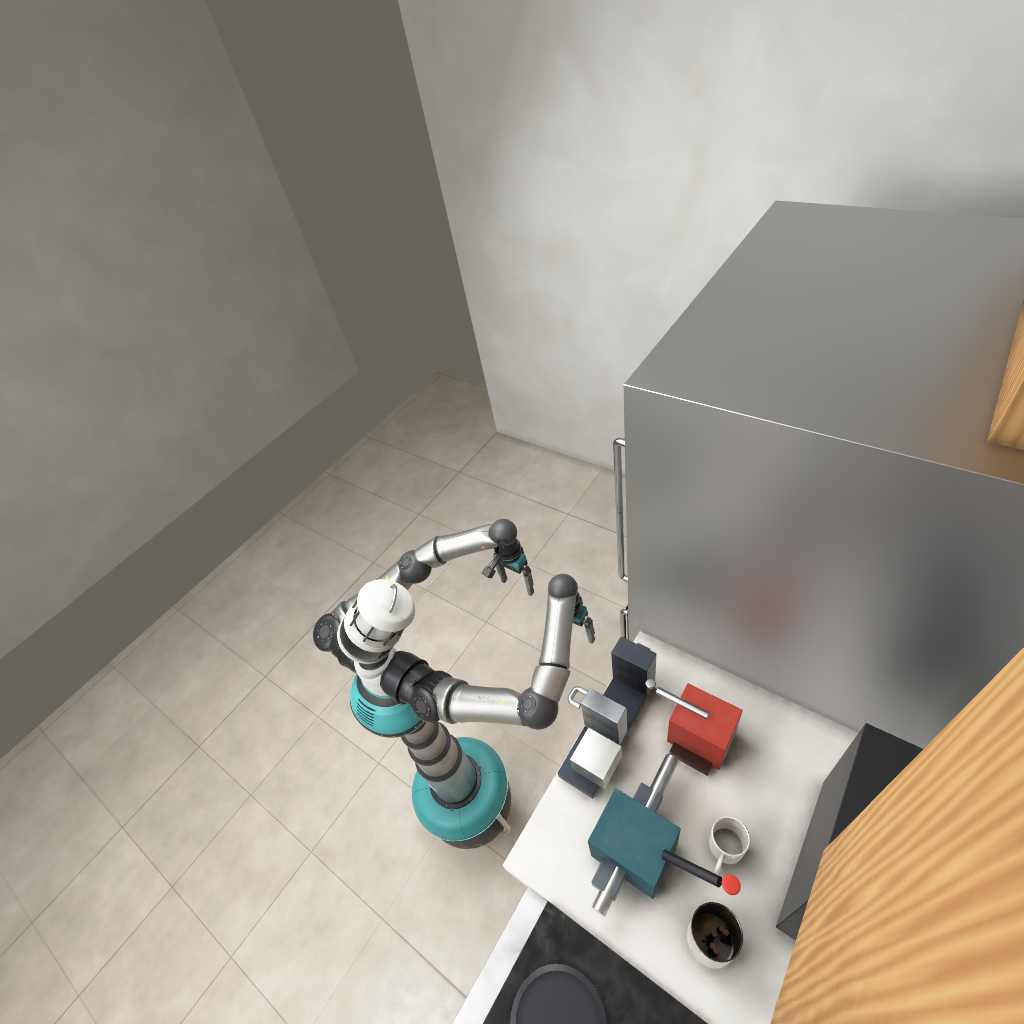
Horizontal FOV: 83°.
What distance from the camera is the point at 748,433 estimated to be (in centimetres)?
109.8

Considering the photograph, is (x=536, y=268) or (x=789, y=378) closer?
(x=789, y=378)

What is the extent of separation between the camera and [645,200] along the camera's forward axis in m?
2.361

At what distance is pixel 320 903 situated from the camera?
7.521ft

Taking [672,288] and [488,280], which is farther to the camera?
[488,280]

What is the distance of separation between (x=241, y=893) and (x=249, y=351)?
3223 millimetres

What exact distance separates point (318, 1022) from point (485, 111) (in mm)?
3591

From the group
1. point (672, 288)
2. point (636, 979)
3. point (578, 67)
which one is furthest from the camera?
point (672, 288)

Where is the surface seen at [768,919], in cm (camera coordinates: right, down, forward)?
(58.7, 93.3, 132.9)

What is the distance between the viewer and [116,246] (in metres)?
3.187

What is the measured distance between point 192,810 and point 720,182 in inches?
134.89

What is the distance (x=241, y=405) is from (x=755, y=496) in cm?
385.6

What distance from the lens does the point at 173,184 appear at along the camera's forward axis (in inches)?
130.39

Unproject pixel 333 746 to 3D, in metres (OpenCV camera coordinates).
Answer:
(-0.835, 1.098, 2.717)

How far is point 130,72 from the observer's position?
298.6 cm

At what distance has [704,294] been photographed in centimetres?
137.4

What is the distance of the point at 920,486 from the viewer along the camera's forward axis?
3.191 ft

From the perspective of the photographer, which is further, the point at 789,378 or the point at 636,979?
the point at 636,979

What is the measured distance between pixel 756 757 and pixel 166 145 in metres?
4.079

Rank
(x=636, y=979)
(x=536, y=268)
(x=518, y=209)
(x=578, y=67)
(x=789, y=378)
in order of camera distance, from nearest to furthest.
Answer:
(x=789, y=378), (x=636, y=979), (x=578, y=67), (x=518, y=209), (x=536, y=268)

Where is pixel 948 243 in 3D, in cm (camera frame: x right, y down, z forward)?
(101.8, -62.6, 135.4)

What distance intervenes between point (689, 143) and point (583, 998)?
2.611m

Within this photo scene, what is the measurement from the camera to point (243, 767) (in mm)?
2718
